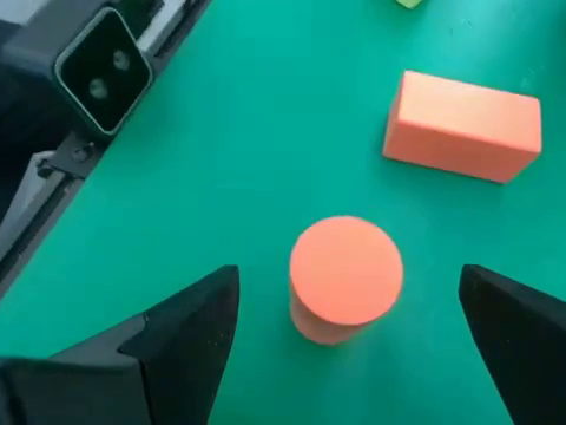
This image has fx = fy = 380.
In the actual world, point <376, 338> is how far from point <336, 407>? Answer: 2.9 cm
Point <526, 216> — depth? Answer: 16.4 cm
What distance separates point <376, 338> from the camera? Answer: 14.1 cm
